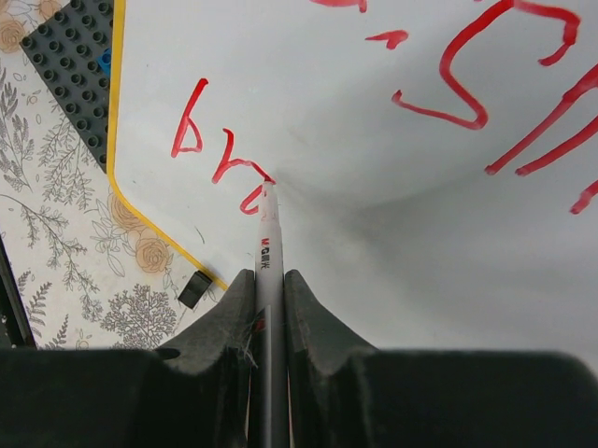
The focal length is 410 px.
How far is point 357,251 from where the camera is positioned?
0.637ft

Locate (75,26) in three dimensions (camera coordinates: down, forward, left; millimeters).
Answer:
(-152, 298, 172)

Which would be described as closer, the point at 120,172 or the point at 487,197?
the point at 487,197

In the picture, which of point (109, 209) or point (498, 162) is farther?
point (109, 209)

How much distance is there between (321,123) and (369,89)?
25 millimetres

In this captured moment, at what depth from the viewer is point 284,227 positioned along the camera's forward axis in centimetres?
21.0

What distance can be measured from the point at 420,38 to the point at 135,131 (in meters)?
0.16

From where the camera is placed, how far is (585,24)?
0.11m

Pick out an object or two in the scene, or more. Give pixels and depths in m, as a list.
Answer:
- marker (268, 239): 0.147 m
- board (395, 243): 0.180 m

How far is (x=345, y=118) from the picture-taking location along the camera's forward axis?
15.7cm

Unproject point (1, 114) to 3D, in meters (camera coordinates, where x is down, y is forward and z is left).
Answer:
(-0.089, 0.310, 0.241)

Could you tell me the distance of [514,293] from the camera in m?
0.16

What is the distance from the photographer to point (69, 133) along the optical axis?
1.008ft

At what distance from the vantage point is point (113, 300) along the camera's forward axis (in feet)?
0.99

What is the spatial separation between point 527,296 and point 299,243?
0.10m

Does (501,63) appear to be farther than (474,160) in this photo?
No

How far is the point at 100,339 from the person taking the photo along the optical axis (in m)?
0.30

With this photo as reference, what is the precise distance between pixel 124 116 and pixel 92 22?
13.4 cm
